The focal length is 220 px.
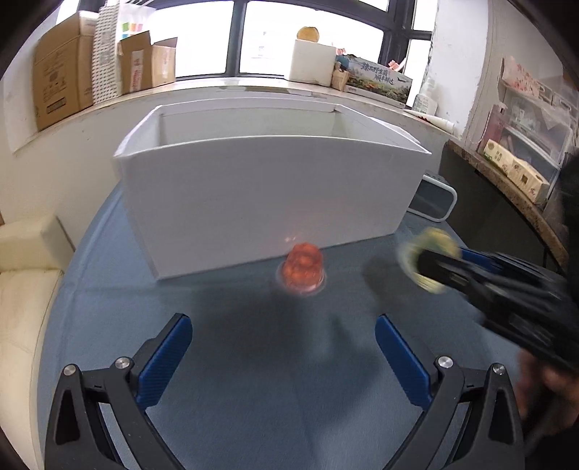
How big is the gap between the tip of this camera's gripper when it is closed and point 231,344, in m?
0.06

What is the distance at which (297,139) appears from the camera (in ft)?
0.44

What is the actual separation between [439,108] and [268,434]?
969 millimetres

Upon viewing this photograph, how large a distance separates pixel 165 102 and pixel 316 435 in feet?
1.79

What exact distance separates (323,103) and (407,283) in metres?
0.30

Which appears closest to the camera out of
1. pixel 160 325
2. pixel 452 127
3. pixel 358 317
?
pixel 160 325

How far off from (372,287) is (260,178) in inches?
5.76

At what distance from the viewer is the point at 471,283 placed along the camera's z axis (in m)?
0.10

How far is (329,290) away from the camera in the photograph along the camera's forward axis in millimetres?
197

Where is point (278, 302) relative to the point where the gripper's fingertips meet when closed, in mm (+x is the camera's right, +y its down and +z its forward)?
(-6, 9, 52)

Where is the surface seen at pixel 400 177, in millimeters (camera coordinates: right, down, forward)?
(117, -74, 196)

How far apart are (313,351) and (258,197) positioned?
4.82 inches

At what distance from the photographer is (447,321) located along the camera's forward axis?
7.16 inches

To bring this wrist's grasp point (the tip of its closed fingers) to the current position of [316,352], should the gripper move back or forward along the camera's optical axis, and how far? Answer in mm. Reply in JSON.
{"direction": "forward", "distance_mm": 25}

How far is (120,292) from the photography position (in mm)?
162

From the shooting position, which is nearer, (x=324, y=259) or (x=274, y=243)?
(x=274, y=243)

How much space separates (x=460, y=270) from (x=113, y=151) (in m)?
0.61

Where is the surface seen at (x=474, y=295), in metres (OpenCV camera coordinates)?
(0.108, 0.026, 0.091)

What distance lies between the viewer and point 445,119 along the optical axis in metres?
0.54

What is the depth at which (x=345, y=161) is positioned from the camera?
0.16m

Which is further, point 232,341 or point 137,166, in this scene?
point 232,341

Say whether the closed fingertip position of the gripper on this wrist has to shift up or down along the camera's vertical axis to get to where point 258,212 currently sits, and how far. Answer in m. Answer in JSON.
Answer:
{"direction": "up", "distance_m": 0.064}

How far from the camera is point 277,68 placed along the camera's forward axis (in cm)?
73.9

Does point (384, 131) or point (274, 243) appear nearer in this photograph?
point (274, 243)

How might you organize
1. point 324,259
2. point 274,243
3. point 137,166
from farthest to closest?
point 324,259, point 274,243, point 137,166

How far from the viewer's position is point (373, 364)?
0.15 metres

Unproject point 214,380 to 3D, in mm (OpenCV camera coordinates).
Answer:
(-50, 91, 130)
